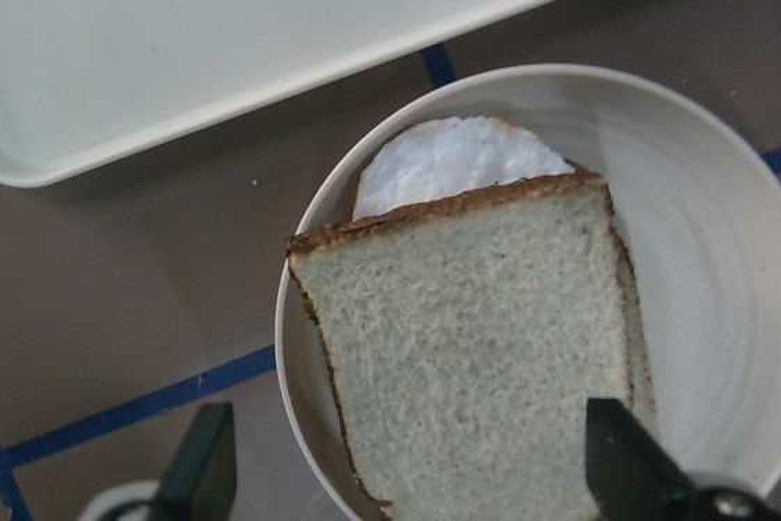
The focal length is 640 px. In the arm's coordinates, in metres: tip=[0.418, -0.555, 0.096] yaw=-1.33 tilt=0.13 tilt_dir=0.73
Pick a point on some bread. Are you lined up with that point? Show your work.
Bread: pixel (481, 341)
Spot straight below the gripper: (404, 356)
Error right in the picture ~ 0.026 m
Error up in the picture ~ 0.005 m
Picture right, in the arm's axes = (cos(yaw), sin(yaw)) = (cos(-1.33), sin(-1.33)) = (0.238, -0.971)
Picture up, in the arm's axes = (-sin(yaw), cos(yaw)) = (0.971, 0.238)
Move = error right * picture right + error up * picture up = 0.026 * (0.238, -0.971) + 0.005 * (0.971, 0.238) = (0.011, -0.024) m
Goal = tip + move = (0.418, -0.555) + (0.011, -0.024) = (0.429, -0.579) m
Distance to move = sqrt(0.011**2 + (-0.024)**2) = 0.026 m
Lined up (within 0.02 m)? 0.026 >= 0.02, so no
